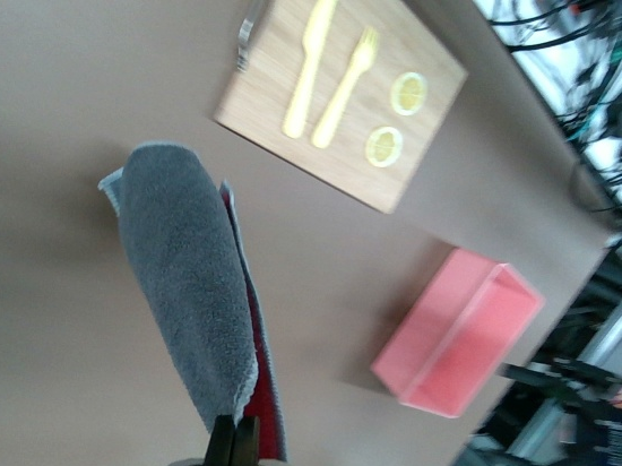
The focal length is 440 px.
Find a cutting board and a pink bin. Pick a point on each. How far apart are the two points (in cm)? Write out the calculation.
Cutting board: pixel (258, 95), depth ≈ 52.3 cm
Pink bin: pixel (480, 287), depth ≈ 80.4 cm
Difference in the image plane ≈ 47.0 cm
Depth difference = 80.4 - 52.3 = 28.1 cm
Total distance = √(difference in the image plane² + depth difference²) = √(47.0² + 28.1²) = 54.8 cm
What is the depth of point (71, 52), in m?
0.422
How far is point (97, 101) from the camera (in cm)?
45.1
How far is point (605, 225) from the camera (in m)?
1.153
